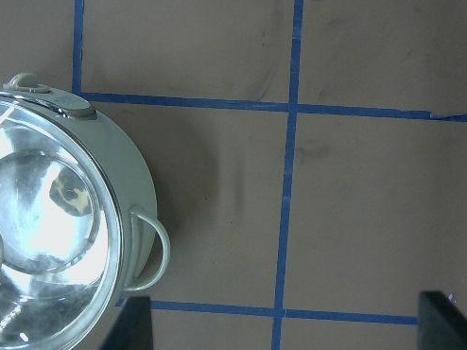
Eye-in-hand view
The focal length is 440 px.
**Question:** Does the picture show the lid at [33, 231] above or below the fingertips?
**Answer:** above

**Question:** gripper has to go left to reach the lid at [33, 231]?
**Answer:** yes

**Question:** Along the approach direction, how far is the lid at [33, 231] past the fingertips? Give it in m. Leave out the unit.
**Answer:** 0.258

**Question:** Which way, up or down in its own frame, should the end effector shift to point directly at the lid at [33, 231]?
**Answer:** down

